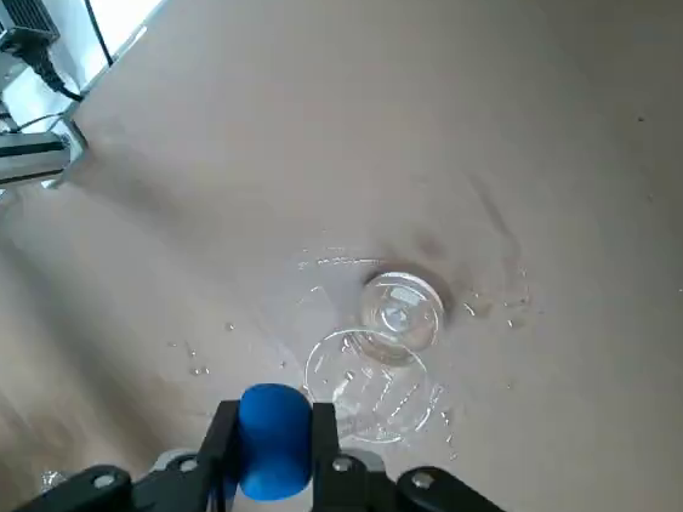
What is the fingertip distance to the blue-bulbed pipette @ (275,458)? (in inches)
1.0 inches
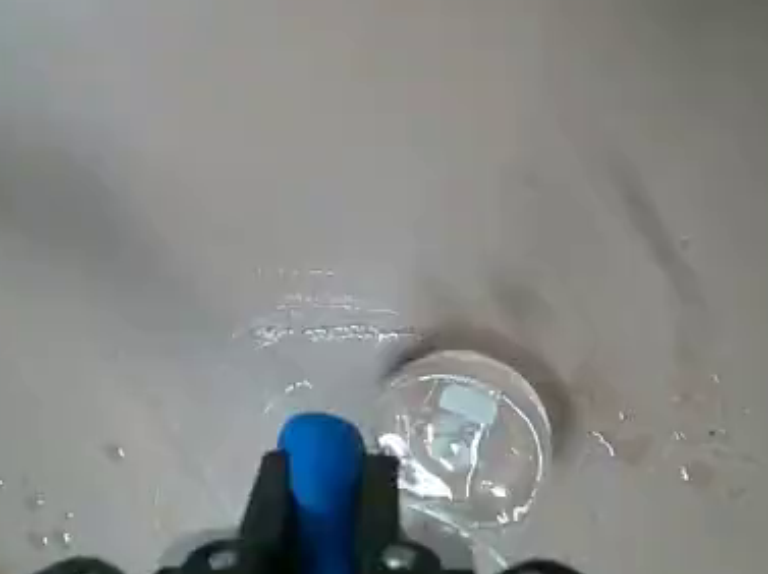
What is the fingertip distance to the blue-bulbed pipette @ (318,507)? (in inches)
0.8 inches
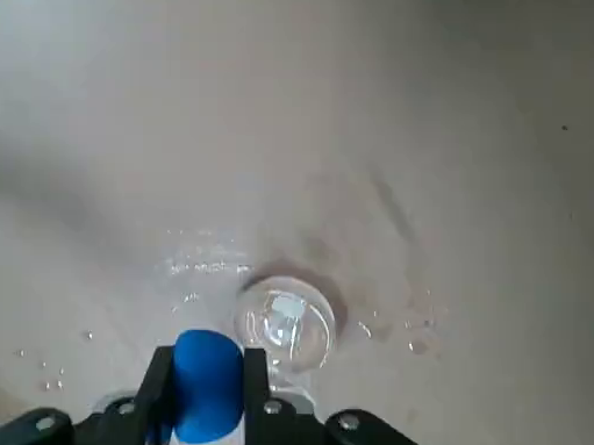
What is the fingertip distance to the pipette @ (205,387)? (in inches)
1.0 inches
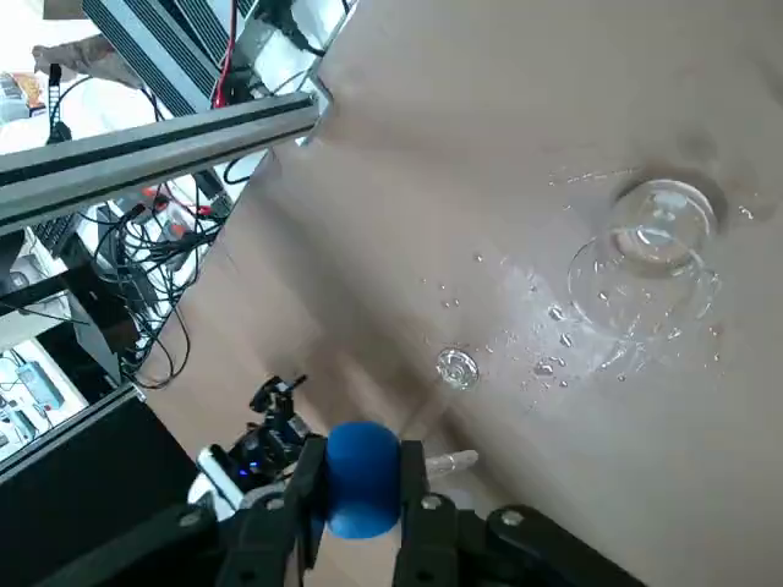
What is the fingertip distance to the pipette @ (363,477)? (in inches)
1.0 inches
